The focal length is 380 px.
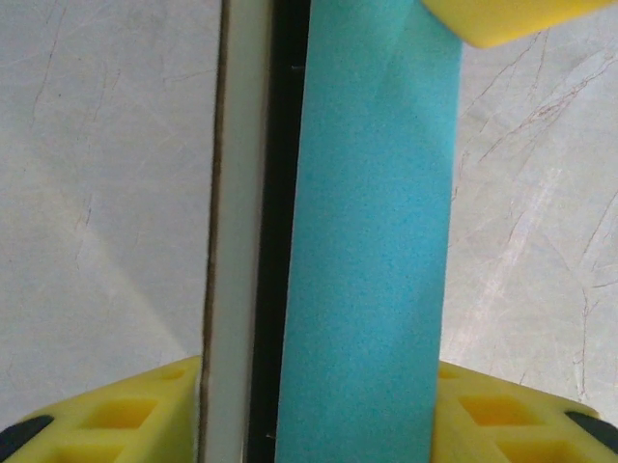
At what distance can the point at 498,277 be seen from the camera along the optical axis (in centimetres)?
19.2

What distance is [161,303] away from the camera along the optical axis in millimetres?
194

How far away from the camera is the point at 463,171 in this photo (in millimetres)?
191

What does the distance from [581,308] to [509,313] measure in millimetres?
37

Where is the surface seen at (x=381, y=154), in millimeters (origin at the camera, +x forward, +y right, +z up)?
(64, 13, 13)

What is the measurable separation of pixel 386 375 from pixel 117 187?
0.578 ft

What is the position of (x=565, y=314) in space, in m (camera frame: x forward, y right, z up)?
(0.191, 0.134, -0.042)

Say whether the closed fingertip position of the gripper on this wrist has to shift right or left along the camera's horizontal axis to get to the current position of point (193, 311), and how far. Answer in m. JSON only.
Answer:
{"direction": "left", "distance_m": 0.057}

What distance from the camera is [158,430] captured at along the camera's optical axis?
60 millimetres

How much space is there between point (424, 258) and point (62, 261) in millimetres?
196

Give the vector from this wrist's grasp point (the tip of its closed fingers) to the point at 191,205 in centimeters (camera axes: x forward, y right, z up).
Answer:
(10.1, -5.8, 4.9)

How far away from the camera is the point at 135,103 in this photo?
0.193 metres

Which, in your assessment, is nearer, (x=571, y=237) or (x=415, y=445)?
(x=415, y=445)

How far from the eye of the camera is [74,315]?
19.5 centimetres

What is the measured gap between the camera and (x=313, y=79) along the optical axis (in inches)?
2.55

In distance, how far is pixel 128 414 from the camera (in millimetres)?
72

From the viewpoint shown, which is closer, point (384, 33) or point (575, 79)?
point (384, 33)

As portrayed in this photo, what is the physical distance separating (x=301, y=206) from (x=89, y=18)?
19.9 cm

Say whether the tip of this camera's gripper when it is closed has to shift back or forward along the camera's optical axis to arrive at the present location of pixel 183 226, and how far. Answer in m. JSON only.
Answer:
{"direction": "forward", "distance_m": 0.101}

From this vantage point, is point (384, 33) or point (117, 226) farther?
point (117, 226)

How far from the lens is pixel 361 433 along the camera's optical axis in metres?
0.065

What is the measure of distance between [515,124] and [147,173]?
189mm

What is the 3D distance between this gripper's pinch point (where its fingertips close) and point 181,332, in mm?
121

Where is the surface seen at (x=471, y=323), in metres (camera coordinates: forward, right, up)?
(0.192, 0.086, -0.046)

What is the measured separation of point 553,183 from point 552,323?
0.071m
